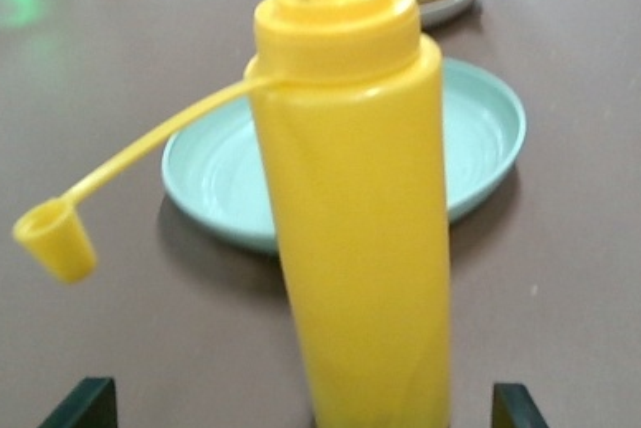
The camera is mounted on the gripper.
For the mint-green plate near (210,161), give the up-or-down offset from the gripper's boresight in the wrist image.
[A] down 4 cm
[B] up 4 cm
[B]
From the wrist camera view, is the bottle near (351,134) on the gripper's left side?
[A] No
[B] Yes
[A]
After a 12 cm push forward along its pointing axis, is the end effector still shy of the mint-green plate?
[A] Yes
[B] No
[A]
